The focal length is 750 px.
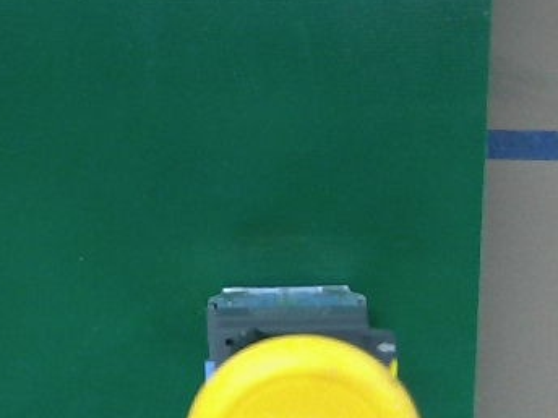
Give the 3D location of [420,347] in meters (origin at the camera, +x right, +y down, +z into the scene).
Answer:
(0.035, 0.035, 0.193)

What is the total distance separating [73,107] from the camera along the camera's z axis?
17.9cm

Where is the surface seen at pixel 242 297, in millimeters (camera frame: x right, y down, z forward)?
(-9, 22, 185)

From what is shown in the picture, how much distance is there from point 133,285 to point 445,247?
0.078 m

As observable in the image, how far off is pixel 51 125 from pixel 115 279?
0.041 metres

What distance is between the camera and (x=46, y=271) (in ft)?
0.596

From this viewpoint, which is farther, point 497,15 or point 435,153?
point 497,15

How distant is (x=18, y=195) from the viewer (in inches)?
7.05

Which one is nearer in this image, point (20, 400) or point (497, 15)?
point (20, 400)

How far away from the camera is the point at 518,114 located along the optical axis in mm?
265

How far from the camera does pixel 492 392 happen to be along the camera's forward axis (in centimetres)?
27.3

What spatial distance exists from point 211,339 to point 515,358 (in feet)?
0.456

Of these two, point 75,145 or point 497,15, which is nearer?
point 75,145

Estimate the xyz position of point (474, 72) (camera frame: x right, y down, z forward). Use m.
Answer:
(0.047, -0.033, 0.188)

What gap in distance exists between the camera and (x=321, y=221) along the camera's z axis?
0.188 meters

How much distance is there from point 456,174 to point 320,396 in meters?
0.075

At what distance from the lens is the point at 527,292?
271 mm

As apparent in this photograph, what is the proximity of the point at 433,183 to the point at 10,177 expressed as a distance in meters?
0.103

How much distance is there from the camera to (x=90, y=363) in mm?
185

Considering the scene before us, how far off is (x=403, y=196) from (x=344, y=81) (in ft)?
0.104

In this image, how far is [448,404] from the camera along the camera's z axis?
194mm
